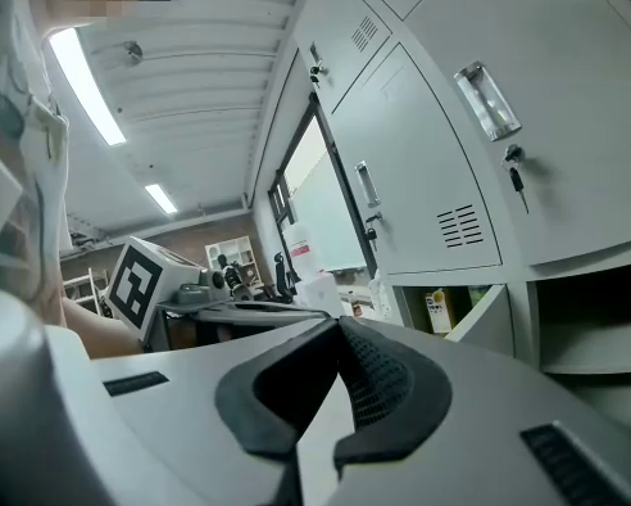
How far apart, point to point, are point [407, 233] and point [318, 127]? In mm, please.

1964 millimetres

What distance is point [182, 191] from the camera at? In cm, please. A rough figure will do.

318 centimetres

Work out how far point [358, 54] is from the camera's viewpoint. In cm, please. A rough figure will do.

29 centimetres

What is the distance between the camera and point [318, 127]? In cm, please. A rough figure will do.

182 centimetres

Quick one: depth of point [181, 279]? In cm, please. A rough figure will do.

16 centimetres

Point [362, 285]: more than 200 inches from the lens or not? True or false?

False

